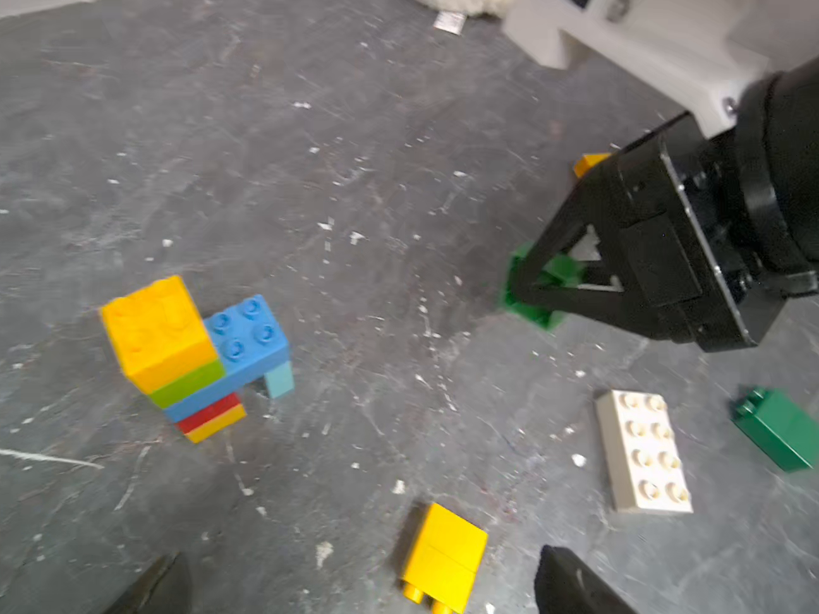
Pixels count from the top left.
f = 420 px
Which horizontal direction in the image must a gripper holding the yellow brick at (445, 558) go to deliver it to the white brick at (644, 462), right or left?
Right

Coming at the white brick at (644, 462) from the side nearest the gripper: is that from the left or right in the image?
Left

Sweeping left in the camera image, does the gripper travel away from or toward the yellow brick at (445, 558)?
Away from

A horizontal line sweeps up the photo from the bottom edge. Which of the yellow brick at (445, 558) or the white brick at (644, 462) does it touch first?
The yellow brick

